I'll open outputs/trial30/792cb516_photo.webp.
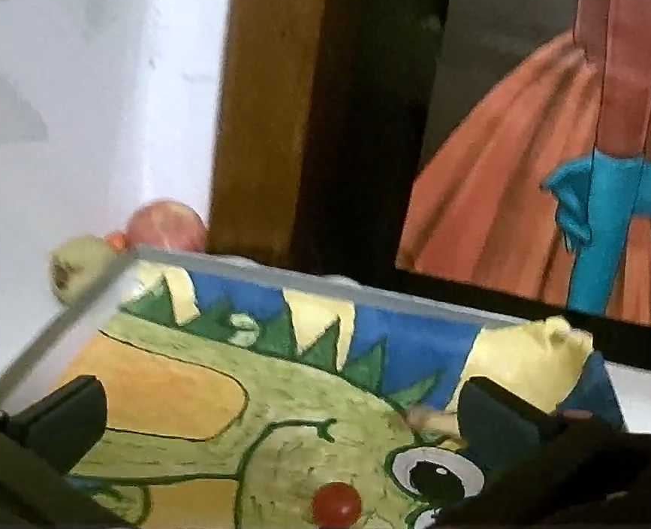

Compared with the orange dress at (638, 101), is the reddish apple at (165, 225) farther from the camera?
No
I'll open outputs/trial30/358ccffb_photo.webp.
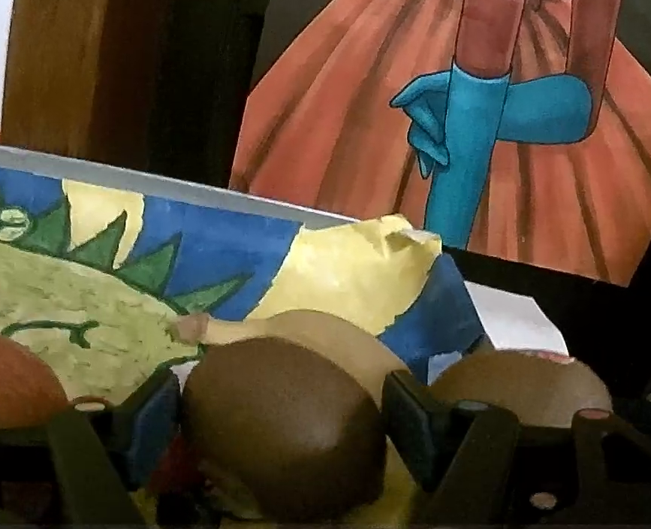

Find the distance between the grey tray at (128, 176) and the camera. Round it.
Approx. 0.32 m
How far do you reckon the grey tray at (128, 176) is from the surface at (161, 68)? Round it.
Approx. 0.28 m
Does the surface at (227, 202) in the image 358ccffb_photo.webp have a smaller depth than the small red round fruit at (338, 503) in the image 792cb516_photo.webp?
No
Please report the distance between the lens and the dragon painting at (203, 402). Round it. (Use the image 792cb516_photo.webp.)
Approx. 0.32 m
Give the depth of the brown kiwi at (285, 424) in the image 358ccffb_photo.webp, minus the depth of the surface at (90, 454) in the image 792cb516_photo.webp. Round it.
-0.15 m
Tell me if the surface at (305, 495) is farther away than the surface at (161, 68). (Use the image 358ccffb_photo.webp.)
No
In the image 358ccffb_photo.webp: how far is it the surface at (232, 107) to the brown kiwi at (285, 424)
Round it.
Approx. 0.54 m
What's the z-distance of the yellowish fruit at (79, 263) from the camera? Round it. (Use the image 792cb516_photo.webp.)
Approx. 0.37 m
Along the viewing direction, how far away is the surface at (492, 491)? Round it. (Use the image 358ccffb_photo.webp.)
Approx. 0.07 m
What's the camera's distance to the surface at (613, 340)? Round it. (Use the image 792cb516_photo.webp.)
Approx. 0.73 m
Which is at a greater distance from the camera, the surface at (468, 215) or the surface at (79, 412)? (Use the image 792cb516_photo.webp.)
The surface at (468, 215)
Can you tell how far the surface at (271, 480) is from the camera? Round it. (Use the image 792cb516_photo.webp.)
Approx. 0.28 m
